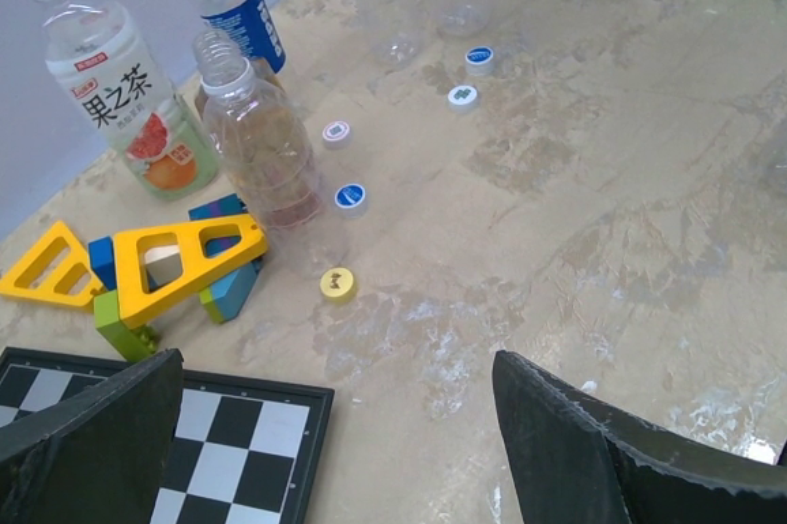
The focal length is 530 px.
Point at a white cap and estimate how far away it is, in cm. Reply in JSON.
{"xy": [463, 95], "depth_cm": 53.3}
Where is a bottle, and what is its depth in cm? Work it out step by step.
Position in the image: (98, 57)
Edges: (75, 104), (150, 56)
Size in pixels = sqrt((150 - 75)^2 + (104 - 56)^2) = 89 px
Physical size ≈ 7.5 cm
Depth = focal length * physical size / size in pixels = 530 * 7.5 / 89 = 44.7 cm
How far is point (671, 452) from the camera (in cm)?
7.7
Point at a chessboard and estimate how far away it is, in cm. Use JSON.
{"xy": [230, 506], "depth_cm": 34.6}
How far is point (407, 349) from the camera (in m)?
0.403
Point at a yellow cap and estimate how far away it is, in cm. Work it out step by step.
Position in the image: (336, 283)
Edges: (320, 285), (356, 285)
Size in pixels = 356 - 320 = 36 px
Physical size ≈ 3.0 cm
Depth = focal length * physical size / size in pixels = 530 * 3.0 / 36 = 44.2 cm
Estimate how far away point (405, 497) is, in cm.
34.5
